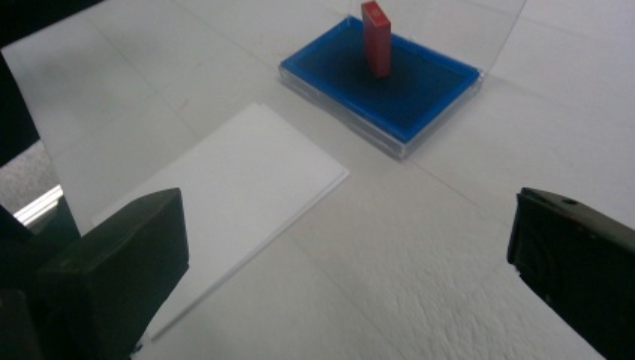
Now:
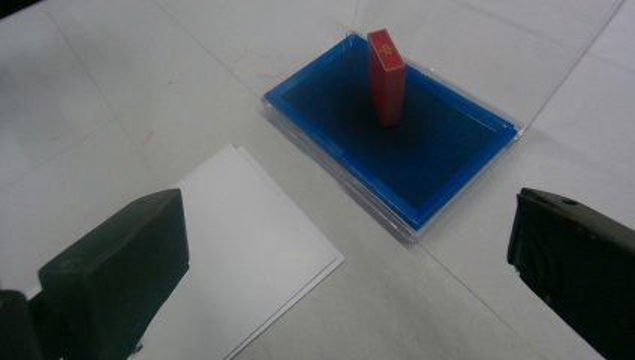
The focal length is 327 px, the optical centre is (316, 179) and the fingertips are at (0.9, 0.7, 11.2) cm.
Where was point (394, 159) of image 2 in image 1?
[386, 99]
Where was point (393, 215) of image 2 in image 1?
[386, 137]
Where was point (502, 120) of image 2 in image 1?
[467, 67]
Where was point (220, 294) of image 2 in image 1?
[253, 205]
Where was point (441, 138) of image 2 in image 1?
[421, 82]
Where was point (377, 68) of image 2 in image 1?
[369, 28]
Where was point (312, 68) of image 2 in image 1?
[318, 42]
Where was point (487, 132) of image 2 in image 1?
[456, 76]
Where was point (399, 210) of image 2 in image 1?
[390, 131]
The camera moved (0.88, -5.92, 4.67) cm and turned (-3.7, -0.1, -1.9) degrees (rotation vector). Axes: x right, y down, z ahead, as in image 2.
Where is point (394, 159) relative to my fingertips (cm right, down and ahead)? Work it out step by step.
In image 1: (386, 99)
Lens distortion: small
Corrected for the turn = (386, 99) rotated by (3.7, 0.1, 1.9) degrees = (391, 79)
Shift in y = 79 - 159 = -80 px
Pixels from centre = 79 - 179 = -100 px
Depth = (focal length × move down - pixels from centre × move ahead) / shift = (327 × (-5.92) - (-100) × 4.67) / (-80) = (-1935.84 - (-467)) / (-80) = -1468.84 / (-80) = 18.4 cm
Right of the camera = (x - centre x) × depth / focal length = (394 - 316) × 18.4 / 327 = 4.4 cm
Down from the camera = (y - centre y) × depth / focal length = (159 - 179) × 18.4 / 327 = -1.1 cm
From the fingertips = (right, down, depth) - fingertips = (4.4, -1.1, 18.4) - (0.9, 0.7, 11.2) = (3.5, -1.8, 7.2) cm
Would the fingertips close on that exact spot? no
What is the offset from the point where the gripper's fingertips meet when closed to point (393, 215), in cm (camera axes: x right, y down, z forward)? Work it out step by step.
In image 1: (386, 137)
Lens distortion: small
Corrected for the turn = (386, 137) rotated by (3.7, 0.1, 1.9) degrees = (389, 118)
Shift in y = 118 - 215 = -97 px
Pixels from centre = 118 - 179 = -61 px
Depth = (focal length × move down - pixels from centre × move ahead) / shift = (327 × (-5.92) - (-61) × 4.67) / (-97) = (-1935.84 - (-284.87)) / (-97) = -1650.97 / (-97) = 17.0 cm
Right of the camera = (x - centre x) × depth / focal length = (393 - 316) × 17.0 / 327 = 4.0 cm
Down from the camera = (y - centre y) × depth / focal length = (215 - 179) × 17.0 / 327 = 1.9 cm
From the fingertips = (right, down, depth) - fingertips = (4.0, 1.9, 17.0) - (0.9, 0.7, 11.2) = (3.1, 1.2, 5.8) cm
Would the fingertips close on that exact spot? no
